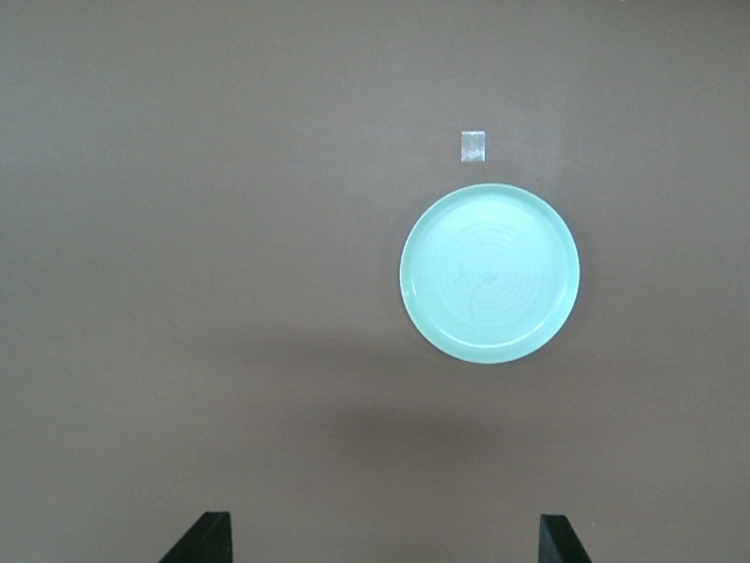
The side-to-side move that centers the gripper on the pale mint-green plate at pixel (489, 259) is 82 millimeters to the right.
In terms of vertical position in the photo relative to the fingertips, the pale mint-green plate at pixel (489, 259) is further up.
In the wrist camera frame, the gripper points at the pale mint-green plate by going up.
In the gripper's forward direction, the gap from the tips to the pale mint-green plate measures 395 millimeters.
